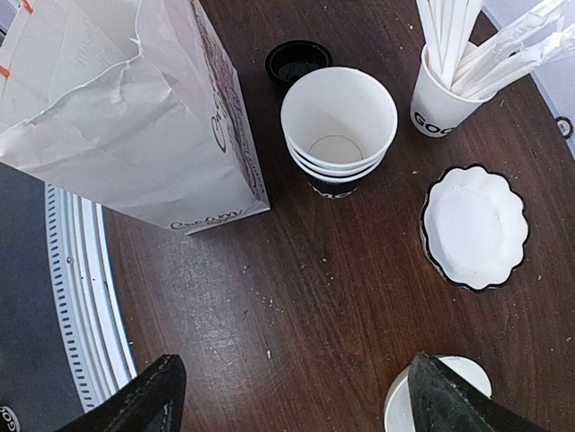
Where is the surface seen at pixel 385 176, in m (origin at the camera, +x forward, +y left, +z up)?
(0.350, -0.112, 0.044)

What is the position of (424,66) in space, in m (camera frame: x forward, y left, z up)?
(0.258, -0.131, 0.145)

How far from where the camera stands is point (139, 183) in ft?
0.611

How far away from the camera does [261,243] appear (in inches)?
13.70

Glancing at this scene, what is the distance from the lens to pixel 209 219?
316 mm

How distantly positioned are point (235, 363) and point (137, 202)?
0.714 feet

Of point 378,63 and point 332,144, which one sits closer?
point 332,144

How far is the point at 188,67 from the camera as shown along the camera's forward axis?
0.457 feet

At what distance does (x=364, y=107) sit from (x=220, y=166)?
13.7 cm

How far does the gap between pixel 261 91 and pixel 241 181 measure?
20.5 cm

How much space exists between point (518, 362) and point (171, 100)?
1.479ft

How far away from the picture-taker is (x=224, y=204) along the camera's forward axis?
0.281 m

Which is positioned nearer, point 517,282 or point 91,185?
point 91,185

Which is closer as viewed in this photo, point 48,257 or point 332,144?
point 332,144

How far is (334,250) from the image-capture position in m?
0.338

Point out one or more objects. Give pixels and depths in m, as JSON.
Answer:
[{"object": "scalloped white dish", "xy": [474, 224], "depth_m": 0.318}, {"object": "loose black lid", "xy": [296, 61], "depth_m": 0.390}]

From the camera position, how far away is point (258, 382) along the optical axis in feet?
1.031

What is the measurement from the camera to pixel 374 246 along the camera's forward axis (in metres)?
0.335
